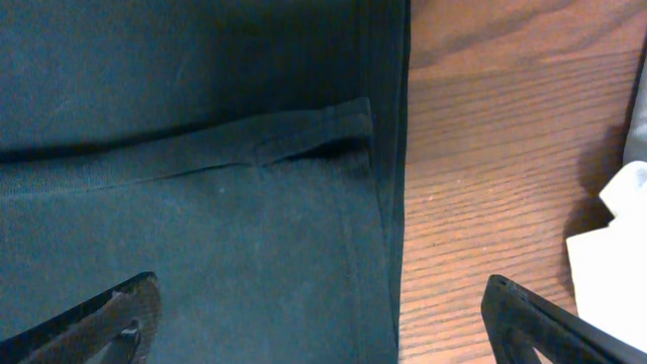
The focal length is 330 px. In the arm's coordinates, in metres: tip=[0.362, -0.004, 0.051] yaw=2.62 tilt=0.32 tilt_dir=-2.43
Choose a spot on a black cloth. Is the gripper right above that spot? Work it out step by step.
Black cloth: pixel (128, 74)
Going straight down, the gripper lands at: (306, 238)
Error right in the image ~ -0.075 m
Error up in the image ~ 0.073 m
Image right, in the arm's axes = (cos(yaw), sin(yaw)) = (cos(2.62), sin(2.62)) = (-0.867, 0.498)
Image up, in the arm's axes = (-sin(yaw), cos(yaw)) = (-0.498, -0.867)
Move = error right * image right + error up * image up = -0.075 * (-0.867, 0.498) + 0.073 * (-0.498, -0.867) = (0.029, -0.101) m
Target = tip + move = (0.362, -0.004) + (0.029, -0.101) = (0.391, -0.105) m
Distance to move = sqrt(0.029**2 + (-0.101)**2) = 0.105 m
Lined up (within 0.02 m)? 0.105 >= 0.02, so no
